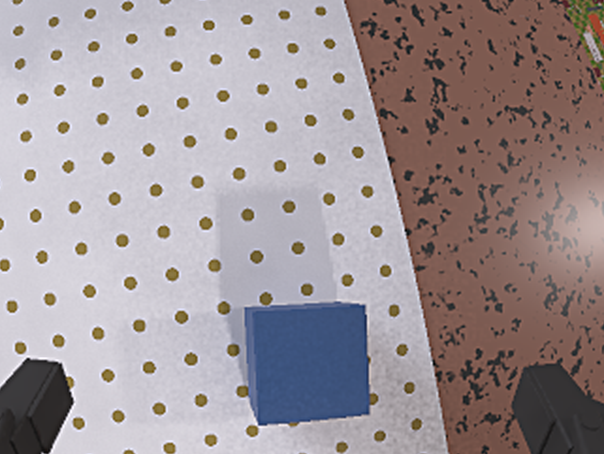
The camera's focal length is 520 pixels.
Question: i need the depth for pixel (362, 390)
Answer: ~17.6 cm.

Question: Farther one, the cube at (307, 362) or pixel (437, 240)?
Answer: Pixel (437, 240).

Question: What's the range from the camera to pixel (446, 176)?
Answer: ~23.6 cm.

Question: Tell me how far it is between pixel (181, 302) and the cube at (307, 362).
Answer: ~6.2 cm.

Question: From where this photo was taken, how far away is pixel (89, 289)?
Answer: ~20.0 cm.

Question: Estimate the camera's range to pixel (83, 174).
Answer: ~20.5 cm.

Question: How far does pixel (475, 336) lie from the point of view of this shot?
Answer: ~23.0 cm.

